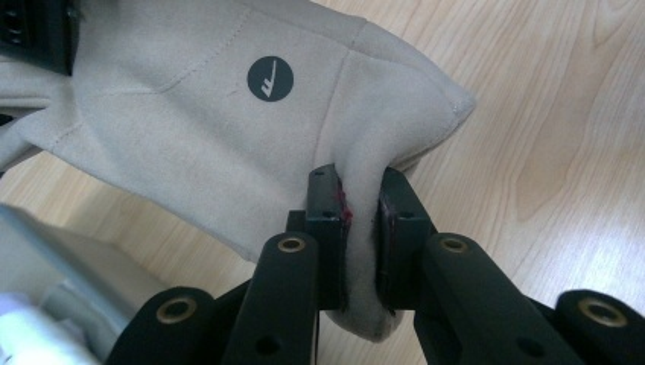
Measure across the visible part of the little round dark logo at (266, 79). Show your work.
True span ≈ 2.0 cm
Endpoints: (248, 79), (292, 79)
Span in the image = 292 − 248 = 44 px
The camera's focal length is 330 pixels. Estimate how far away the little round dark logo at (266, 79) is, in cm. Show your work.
Distance = focal length × true span / span in the image = 330 × 2.0 / 44 = 15.0 cm
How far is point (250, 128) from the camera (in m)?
0.140
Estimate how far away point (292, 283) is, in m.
0.060
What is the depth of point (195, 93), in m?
0.148
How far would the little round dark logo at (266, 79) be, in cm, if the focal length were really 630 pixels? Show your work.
Distance = focal length × true span / span in the image = 630 × 2.0 / 44 = 28.6 cm
